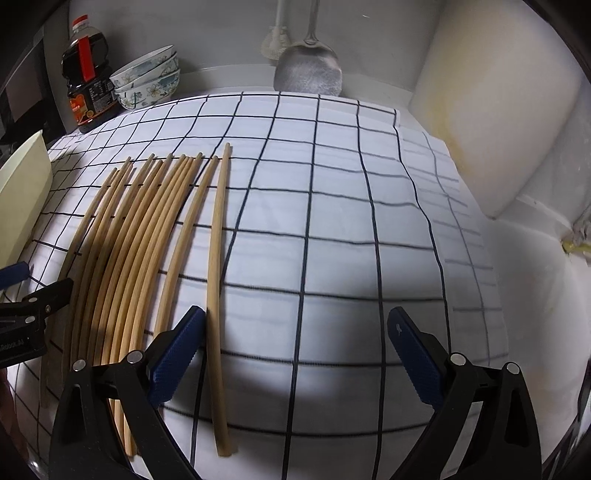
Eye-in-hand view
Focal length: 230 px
I want the one farther from the camera, the surface at (433, 86) or the surface at (334, 239). The surface at (433, 86)
Let me check the distance from the surface at (433, 86) to the surface at (411, 247). Around 30.1cm
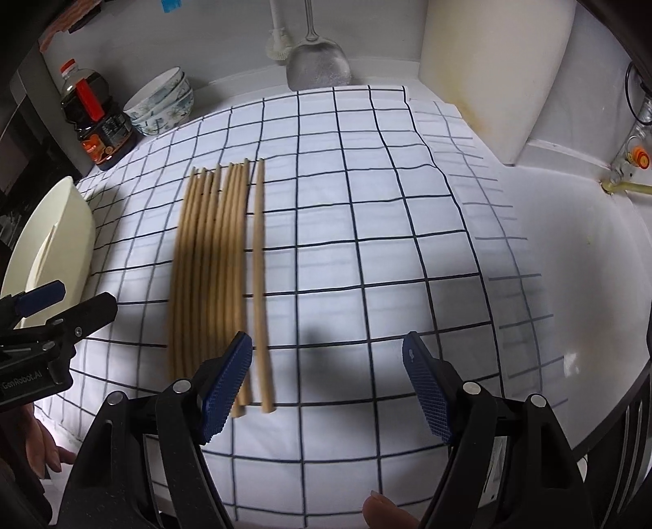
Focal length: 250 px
I want the one farther from the camera, the surface at (329, 287) or the surface at (446, 371). The surface at (329, 287)
Let me check the distance from the surface at (322, 100) to the surface at (329, 287). Around 25.1cm
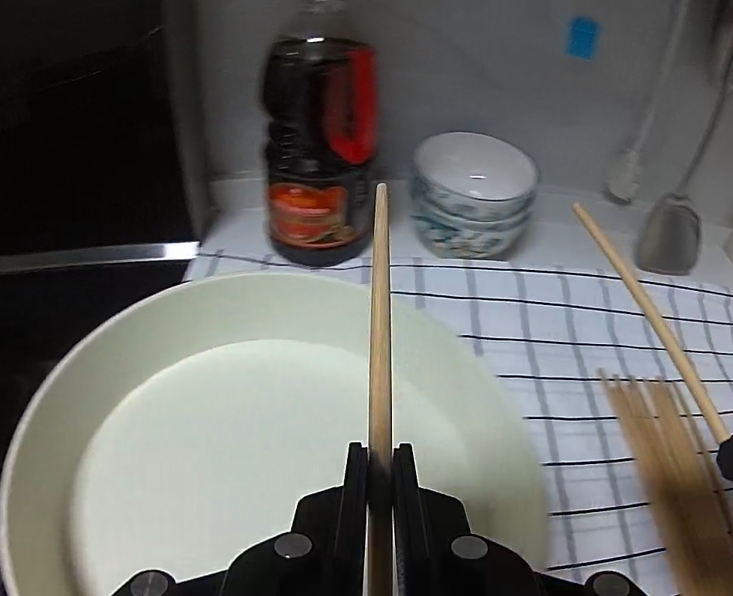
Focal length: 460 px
I want the one farther from the camera, the surface at (242, 106) or the surface at (447, 399). The surface at (242, 106)
Let me check the distance from the surface at (102, 555) to the surface at (644, 197). Around 64.8cm
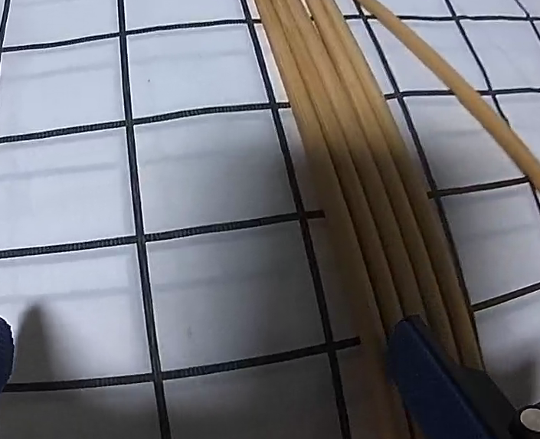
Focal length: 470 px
I want the one farther from the camera, the surface at (303, 404) or the surface at (137, 32). The surface at (137, 32)
Let me check the distance from the surface at (489, 365) to the surface at (145, 286). Around 10.7cm
